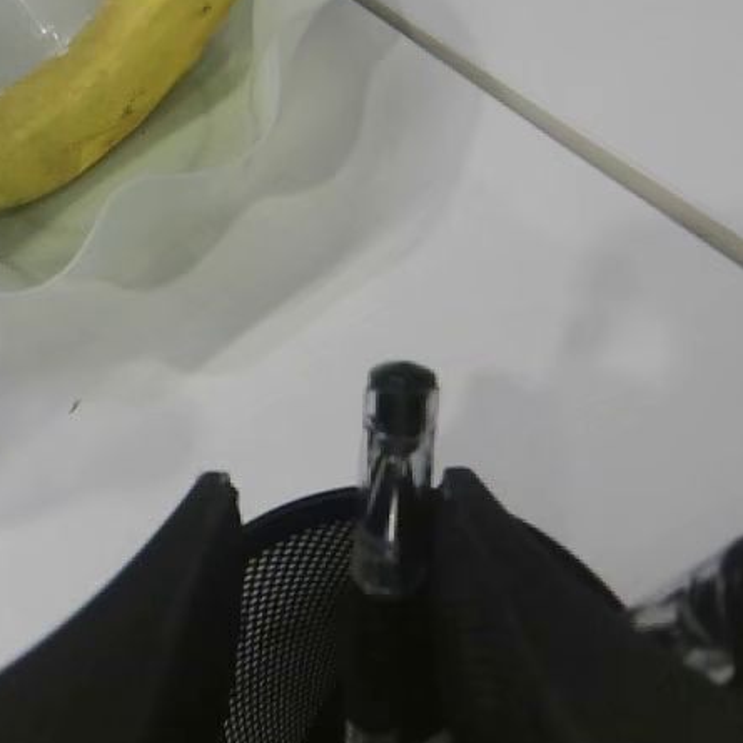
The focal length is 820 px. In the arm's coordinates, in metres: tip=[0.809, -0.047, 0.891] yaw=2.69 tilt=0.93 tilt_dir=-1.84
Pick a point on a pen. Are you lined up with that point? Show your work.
Pen: at (398, 456)
Going straight down, the gripper lands at: (420, 607)
Gap right in the picture: about 0.012 m (as if seen from straight overhead; perspective puts the point's pixel left of the landing spot)
Gap up in the picture: about 0.000 m
Picture right, in the arm's axes = (cos(yaw), sin(yaw)) = (cos(2.69), sin(2.69)) = (-0.900, 0.436)
Picture up, in the arm's axes = (-sin(yaw), cos(yaw)) = (-0.436, -0.900)
Move = gap right * picture right + gap up * picture up = 0.012 * (-0.900, 0.436) + 0.000 * (-0.436, -0.900) = (-0.011, 0.005) m
Goal = tip + move = (0.809, -0.047) + (-0.011, 0.005) = (0.798, -0.042) m
Length of the move = sqrt((-0.011)^2 + 0.005^2) = 0.012 m
Lined up (within 0.02 m)? 0.012 < 0.02, so yes
